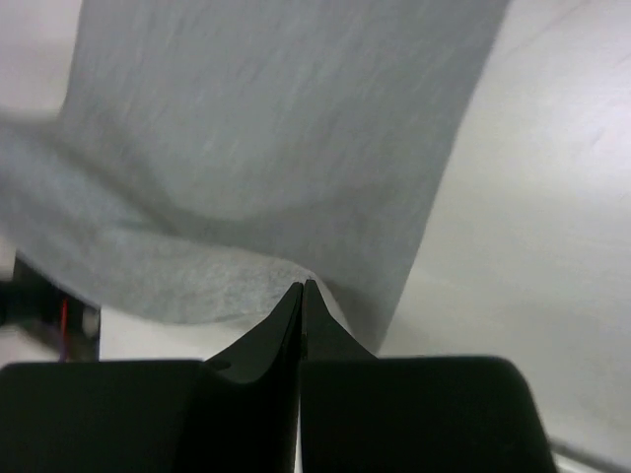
Operator: What's the depth of the cloth at pixel (276, 128) in this frame? Answer in a sentence.
Robot: The camera sees the cloth at pixel (276, 128) at a depth of 0.289 meters.
Operator: I want to know how far the surface at (561, 240) is from the camera. Answer in a sentence.
Robot: Looking through the camera, the surface at (561, 240) is about 0.202 meters away.
Operator: Please identify which of the surface at (479, 236) and the surface at (29, 96) is nearest the camera. Answer in a sentence.
Robot: Of the surface at (479, 236) and the surface at (29, 96), the camera is closer to the surface at (479, 236).
Operator: The surface at (367, 41) and the surface at (106, 224): which is further from the camera? Answer in a sentence.
Robot: Of the two, the surface at (367, 41) and the surface at (106, 224), the farther is the surface at (106, 224).
Operator: The surface at (73, 309) is less than 0.34 meters from camera, true? (yes/no)
Robot: no
